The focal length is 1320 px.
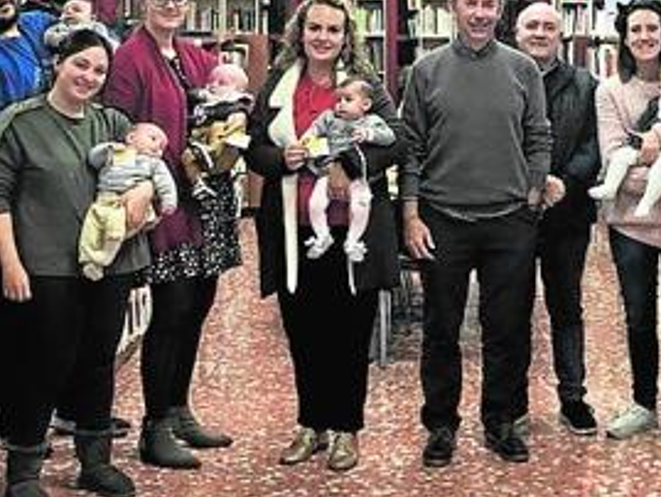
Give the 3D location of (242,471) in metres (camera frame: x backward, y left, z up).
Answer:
(-4.44, 0.29, -0.73)

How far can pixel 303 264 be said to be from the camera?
4.24 meters

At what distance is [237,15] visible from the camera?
48.9 feet

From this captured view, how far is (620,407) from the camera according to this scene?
5130 mm

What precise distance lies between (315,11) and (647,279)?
4.78 ft

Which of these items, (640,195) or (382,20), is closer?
(640,195)

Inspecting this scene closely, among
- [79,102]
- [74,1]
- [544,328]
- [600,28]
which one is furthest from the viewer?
[600,28]

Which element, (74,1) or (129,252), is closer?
(129,252)

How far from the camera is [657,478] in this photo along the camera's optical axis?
167 inches

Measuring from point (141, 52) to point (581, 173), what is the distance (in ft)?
5.01

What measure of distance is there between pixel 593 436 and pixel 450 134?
1.26m

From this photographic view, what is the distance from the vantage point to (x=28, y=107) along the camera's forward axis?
3932 mm

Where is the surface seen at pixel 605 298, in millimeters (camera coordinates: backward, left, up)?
(-7324, -1536, -284)

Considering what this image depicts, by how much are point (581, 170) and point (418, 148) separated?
1.98 feet

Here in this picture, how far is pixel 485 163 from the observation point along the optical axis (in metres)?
4.23

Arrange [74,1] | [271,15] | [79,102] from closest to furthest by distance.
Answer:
[79,102] < [74,1] < [271,15]

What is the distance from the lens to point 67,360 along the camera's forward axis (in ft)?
13.2

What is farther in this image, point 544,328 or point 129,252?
point 544,328

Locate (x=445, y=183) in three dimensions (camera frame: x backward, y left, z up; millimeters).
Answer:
(-4268, -374, 210)

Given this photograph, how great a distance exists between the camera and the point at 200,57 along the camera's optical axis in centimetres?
461

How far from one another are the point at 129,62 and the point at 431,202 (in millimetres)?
1065

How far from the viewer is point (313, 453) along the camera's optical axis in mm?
4530

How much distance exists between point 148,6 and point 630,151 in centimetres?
166
